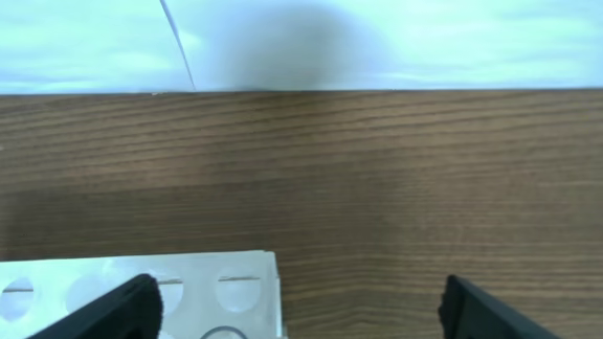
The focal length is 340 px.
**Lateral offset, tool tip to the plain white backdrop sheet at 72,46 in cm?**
left by 16.8

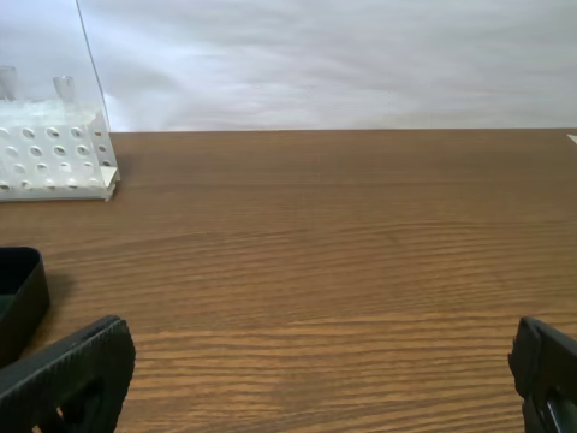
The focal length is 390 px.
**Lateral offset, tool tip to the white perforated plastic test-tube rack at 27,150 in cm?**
left by 31.8

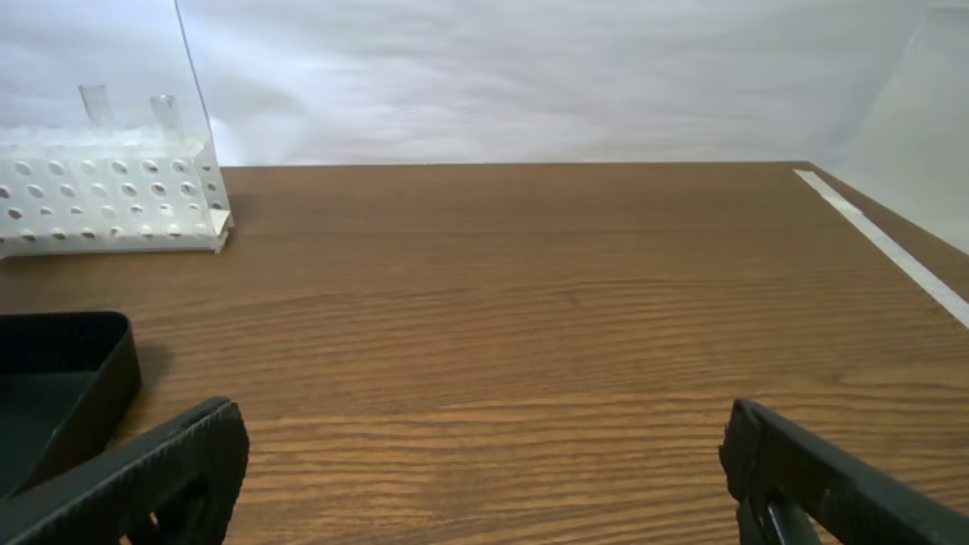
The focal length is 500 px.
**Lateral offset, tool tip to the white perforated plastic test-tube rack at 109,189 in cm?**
left by 32.0

